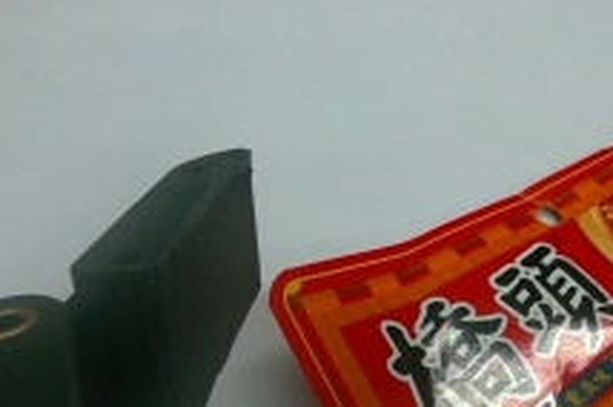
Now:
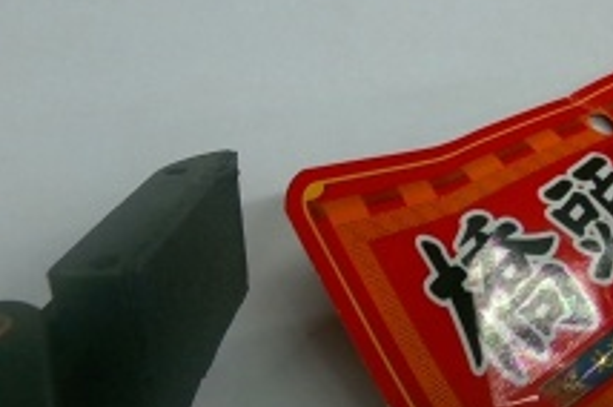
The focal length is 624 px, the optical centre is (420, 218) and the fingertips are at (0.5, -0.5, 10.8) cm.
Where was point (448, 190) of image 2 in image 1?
[410, 281]
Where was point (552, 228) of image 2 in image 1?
[501, 310]
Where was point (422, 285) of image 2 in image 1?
[386, 363]
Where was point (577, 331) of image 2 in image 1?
[521, 399]
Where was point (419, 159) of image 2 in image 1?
[386, 254]
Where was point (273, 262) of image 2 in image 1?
[260, 348]
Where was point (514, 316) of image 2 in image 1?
[466, 388]
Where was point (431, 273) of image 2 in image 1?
[393, 353]
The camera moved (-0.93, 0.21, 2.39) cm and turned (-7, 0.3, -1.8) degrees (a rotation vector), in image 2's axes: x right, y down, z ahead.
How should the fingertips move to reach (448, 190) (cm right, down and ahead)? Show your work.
In image 1: (410, 281)
Lens distortion: small
Corrected for the turn = (410, 281) rotated by (7, -0.3, 1.8) degrees = (406, 204)
Parallax in x = 406 − 448 = -42 px
Pixels from centre = 406 − 420 = -14 px
Depth = (focal length × move right − pixels from centre × move ahead) ÷ parallax = (624 × (-0.93) − (-14) × 2.39) ÷ (-42) = (-580.32 − (-33.46)) ÷ (-42) = -546.86 ÷ (-42) = 13.0 cm
Right of the camera = (x − centre x) × depth ÷ focal length = (448 − 420) × 13.0 ÷ 624 = 0.6 cm
Down from the camera = (y − centre y) × depth ÷ focal length = (190 − 218) × 13.0 ÷ 624 = -0.6 cm
From the fingertips = (right, down, depth) − fingertips = (0.6, -0.6, 13.0) − (0.5, -0.5, 10.8) = (0.1, -0.1, 2.2) cm
Between the fingers? no
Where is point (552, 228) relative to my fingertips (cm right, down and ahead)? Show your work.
In image 1: (501, 310)
Lens distortion: small
Corrected for the turn = (501, 310) rotated by (7, -0.3, 1.8) degrees = (495, 235)
Parallax in x = 495 − 552 = -57 px
Pixels from centre = 495 − 420 = 75 px
Depth = (focal length × move right − pixels from centre × move ahead) ÷ parallax = (624 × (-0.93) − 75 × 2.39) ÷ (-57) = (-580.32 − 179.25) ÷ (-57) = -759.57 ÷ (-57) = 13.3 cm
Right of the camera = (x − centre x) × depth ÷ focal length = (552 − 420) × 13.3 ÷ 624 = 2.8 cm
Down from the camera = (y − centre y) × depth ÷ focal length = (228 − 218) × 13.3 ÷ 624 = 0.2 cm
From the fingertips = (right, down, depth) − fingertips = (2.8, 0.2, 13.3) − (0.5, -0.5, 10.8) = (2.3, 0.7, 2.5) cm
Between the fingers? no
